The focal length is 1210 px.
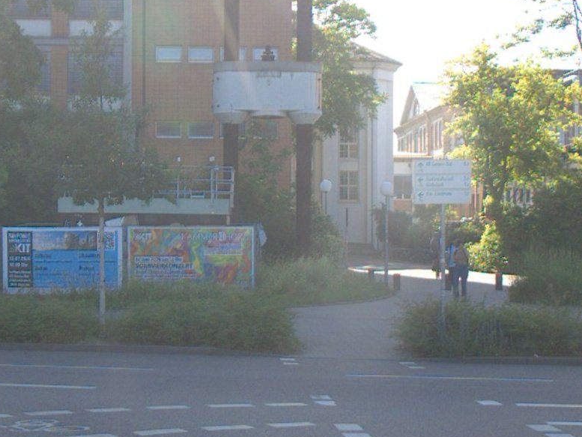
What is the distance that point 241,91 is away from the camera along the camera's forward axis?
39237mm

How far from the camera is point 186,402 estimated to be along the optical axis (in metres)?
13.9

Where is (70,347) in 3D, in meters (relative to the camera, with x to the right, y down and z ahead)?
(-4.07, 2.27, 22.07)

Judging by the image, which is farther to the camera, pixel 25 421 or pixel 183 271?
pixel 183 271

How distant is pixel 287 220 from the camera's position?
43248 millimetres

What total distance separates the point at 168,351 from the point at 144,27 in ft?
134

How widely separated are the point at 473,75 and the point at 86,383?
156 ft

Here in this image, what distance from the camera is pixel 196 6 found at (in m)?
60.8

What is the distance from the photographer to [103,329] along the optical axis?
22.8m

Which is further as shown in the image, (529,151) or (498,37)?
(529,151)

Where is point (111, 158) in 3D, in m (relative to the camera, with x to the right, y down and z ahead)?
(-3.35, -1.07, 22.36)

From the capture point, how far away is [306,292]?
32.4 metres

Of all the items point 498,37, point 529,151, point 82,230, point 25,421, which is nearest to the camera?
point 25,421

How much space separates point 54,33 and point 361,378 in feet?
152

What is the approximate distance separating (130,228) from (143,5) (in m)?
30.6

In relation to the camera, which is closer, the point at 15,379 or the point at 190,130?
the point at 15,379

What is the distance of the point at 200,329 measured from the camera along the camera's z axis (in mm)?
22022

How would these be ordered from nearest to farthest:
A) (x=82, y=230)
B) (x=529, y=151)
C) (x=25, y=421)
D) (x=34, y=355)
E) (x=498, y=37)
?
(x=25, y=421) → (x=34, y=355) → (x=82, y=230) → (x=498, y=37) → (x=529, y=151)

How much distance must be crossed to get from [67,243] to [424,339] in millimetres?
13798

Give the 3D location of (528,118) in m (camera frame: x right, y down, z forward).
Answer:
(11.12, -4.46, 57.71)

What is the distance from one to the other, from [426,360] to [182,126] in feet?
135

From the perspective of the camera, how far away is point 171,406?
1341 centimetres

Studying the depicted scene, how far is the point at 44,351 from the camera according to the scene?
21835mm
